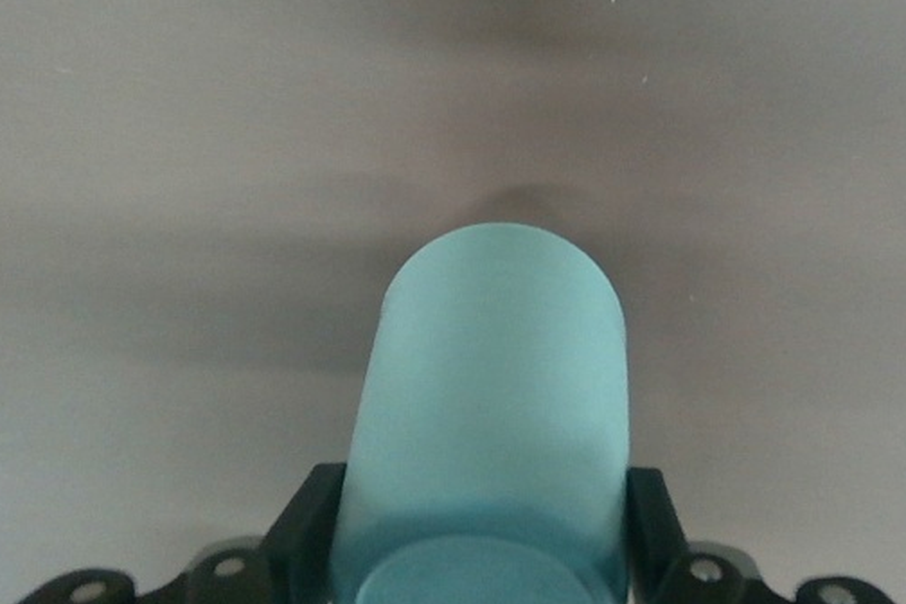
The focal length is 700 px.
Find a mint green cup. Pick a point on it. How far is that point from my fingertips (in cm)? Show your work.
Where the fingertips would meet: pixel (492, 500), depth ≈ 16.4 cm
Mint green cup: pixel (480, 558), depth ≈ 11.6 cm
Ahead = object depth − fingertip depth = 11.6 − 16.4 = -4.8 cm
Right of the fingertips ≈ 0.1 cm
Down from the fingertips ≈ -0.8 cm
Straight-line distance = √(ahead² + right² + down²) = √((-4.8)² + 0.1² + (-0.8)²) = 4.9 cm
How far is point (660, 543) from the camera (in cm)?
12.3
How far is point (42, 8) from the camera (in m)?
0.196
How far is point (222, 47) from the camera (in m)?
0.201
